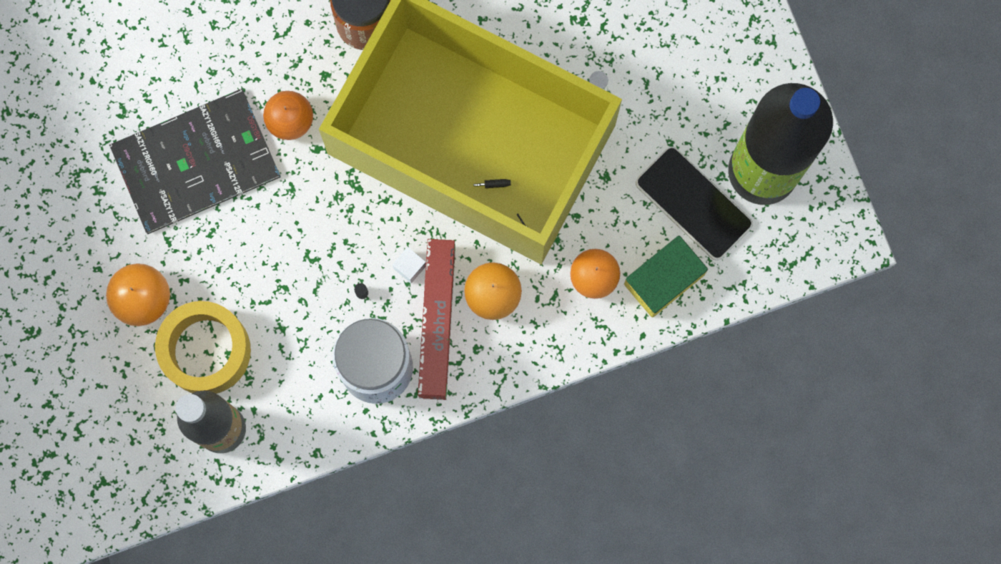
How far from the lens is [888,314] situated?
3.097 metres

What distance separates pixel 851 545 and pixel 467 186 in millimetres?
1161

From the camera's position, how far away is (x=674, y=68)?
226.1 cm

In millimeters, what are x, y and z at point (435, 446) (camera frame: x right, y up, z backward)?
(-111, -280, -3054)

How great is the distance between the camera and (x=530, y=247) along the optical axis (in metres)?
2.146

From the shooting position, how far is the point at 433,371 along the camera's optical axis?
2.150 meters

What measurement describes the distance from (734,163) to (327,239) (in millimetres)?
507

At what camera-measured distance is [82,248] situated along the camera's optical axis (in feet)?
7.276

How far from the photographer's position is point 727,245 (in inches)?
87.11

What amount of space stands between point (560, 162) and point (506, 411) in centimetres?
90.9

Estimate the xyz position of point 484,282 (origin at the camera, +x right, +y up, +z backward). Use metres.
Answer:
(-0.019, 0.000, -2.148)

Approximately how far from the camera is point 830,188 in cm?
223.4

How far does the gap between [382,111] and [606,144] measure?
0.930ft

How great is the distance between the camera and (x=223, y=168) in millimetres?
2225
